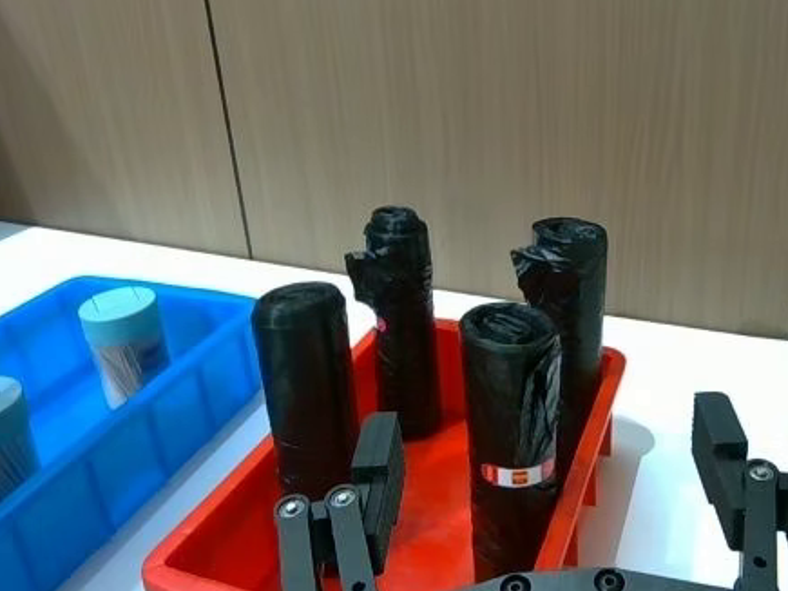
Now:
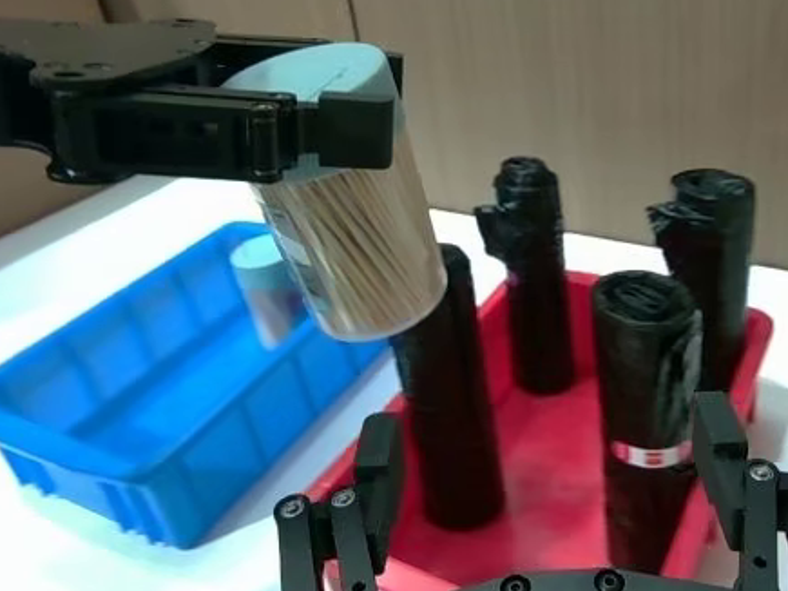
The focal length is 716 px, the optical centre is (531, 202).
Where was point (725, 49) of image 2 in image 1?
[579, 116]
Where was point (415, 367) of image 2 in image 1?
[288, 406]
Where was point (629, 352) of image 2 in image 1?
[497, 374]
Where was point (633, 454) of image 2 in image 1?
[500, 475]
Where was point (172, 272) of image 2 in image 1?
[6, 328]
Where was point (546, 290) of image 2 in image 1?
[414, 336]
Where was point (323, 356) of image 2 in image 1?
[180, 410]
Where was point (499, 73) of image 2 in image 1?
[367, 132]
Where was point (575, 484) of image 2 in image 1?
[442, 523]
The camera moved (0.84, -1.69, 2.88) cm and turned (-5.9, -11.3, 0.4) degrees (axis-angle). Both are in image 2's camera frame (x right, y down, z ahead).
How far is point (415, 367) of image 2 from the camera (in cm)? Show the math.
Match in image 1: (288, 406)
Lens distortion: small
Without the rotation = (288, 406) rotated by (5.9, 11.3, -0.4) degrees = (442, 322)
Shift in y = 322 - 367 = -45 px
Pixels from centre = 322 - 202 = 120 px
Depth = (focal length · move down - pixels from centre · move ahead) / shift = (716 · (-1.69) - 120 · 2.88) / (-45) = (-1210.04 - 345.6) / (-45) = -1555.64 / (-45) = 34.6 cm
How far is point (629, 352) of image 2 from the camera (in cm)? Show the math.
Match in image 1: (497, 374)
Lens distortion: small
Without the rotation = (497, 374) rotated by (5.9, 11.3, -0.4) degrees = (639, 298)
Shift in y = 298 - 352 = -54 px
Pixels from centre = 298 - 202 = 96 px
Depth = (focal length · move down - pixels from centre · move ahead) / shift = (716 · (-1.69) - 96 · 2.88) / (-54) = (-1210.04 - 276.48) / (-54) = -1486.52 / (-54) = 27.5 cm
